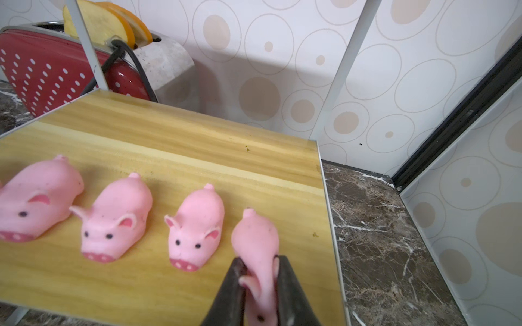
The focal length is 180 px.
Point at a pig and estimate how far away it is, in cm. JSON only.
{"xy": [115, 220], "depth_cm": 10.1}
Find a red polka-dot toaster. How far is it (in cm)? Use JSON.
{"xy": [44, 63], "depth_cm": 24.6}
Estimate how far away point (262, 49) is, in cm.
38.7
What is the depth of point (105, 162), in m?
0.157
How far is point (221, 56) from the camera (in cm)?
40.7
